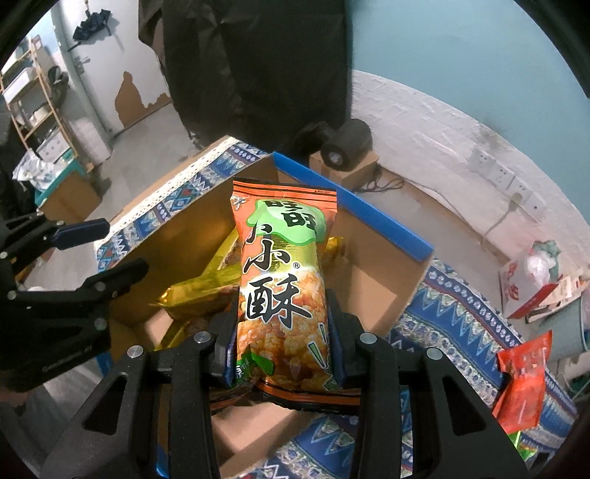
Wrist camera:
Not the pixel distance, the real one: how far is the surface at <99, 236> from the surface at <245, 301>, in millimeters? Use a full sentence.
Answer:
As the crow flies, the surface at <99, 236> to the surface at <245, 301> is 152 millimetres.
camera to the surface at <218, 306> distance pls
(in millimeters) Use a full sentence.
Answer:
The surface at <218, 306> appears at a camera distance of 220 millimetres.
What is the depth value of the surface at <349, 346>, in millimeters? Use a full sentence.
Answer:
The surface at <349, 346> sits 73 millimetres from the camera.
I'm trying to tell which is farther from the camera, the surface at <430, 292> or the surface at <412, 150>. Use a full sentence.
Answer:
Ranking the surface at <430, 292> and the surface at <412, 150> by depth, the farther comes out as the surface at <412, 150>.
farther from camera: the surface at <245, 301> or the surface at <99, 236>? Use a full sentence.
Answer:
Ranking the surface at <245, 301> and the surface at <99, 236> by depth, the farther comes out as the surface at <99, 236>.
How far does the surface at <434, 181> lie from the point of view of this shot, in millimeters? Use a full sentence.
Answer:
The surface at <434, 181> lies at roughly 702 millimetres from the camera.
